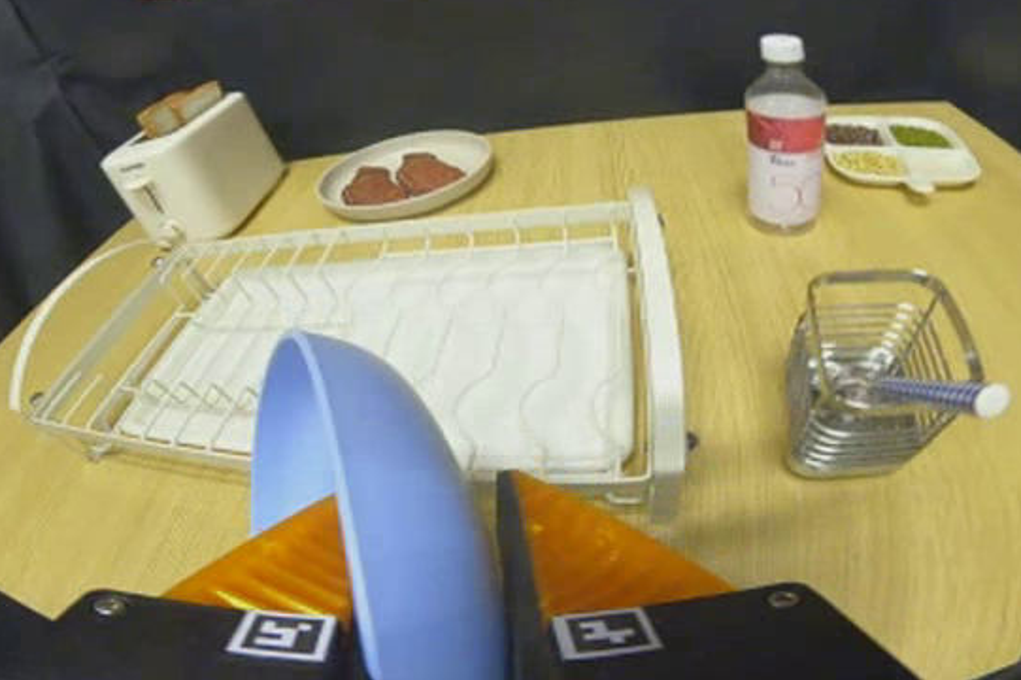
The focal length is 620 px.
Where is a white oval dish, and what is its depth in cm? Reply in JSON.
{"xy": [459, 146], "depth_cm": 68.7}
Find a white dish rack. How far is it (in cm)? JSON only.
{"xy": [510, 303], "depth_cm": 45.4}
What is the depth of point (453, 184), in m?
0.609
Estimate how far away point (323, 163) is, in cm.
77.9
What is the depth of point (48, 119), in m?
0.914
